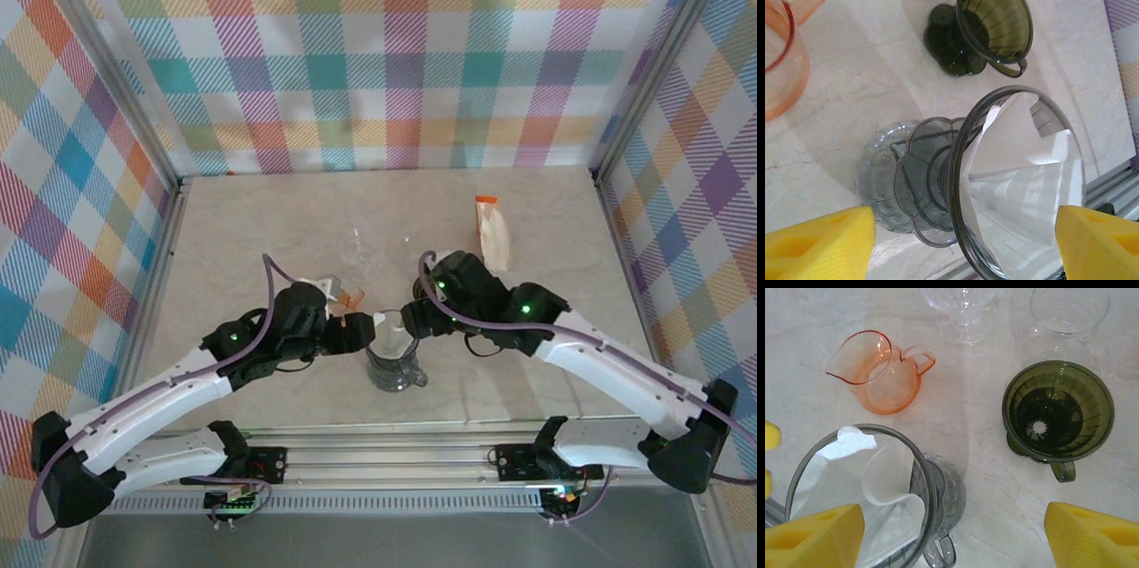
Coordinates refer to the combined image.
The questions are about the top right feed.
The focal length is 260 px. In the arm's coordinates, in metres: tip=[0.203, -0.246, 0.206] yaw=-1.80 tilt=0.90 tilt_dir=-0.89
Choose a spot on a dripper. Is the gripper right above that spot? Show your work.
Dripper: pixel (926, 179)
Spot straight below the gripper: (838, 193)
Offset right in the picture ~ 0.033 m
Offset up in the picture ~ 0.013 m
Picture right, in the arm's axes = (cos(yaw), sin(yaw)) = (cos(-1.80), sin(-1.80)) = (-0.227, -0.974)
Picture up, in the arm's axes = (-sin(yaw), cos(yaw)) = (0.974, -0.227)
Move = offset right * picture right + offset up * picture up = 0.033 * (-0.227, -0.974) + 0.013 * (0.974, -0.227) = (0.005, -0.035) m
Target = tip + move = (0.203, -0.246) + (0.005, -0.035) = (0.208, -0.281) m
Length of the move = sqrt(0.005**2 + (-0.035)**2) = 0.035 m
Lined up (within 0.02 m)? 0.035 >= 0.02, so no
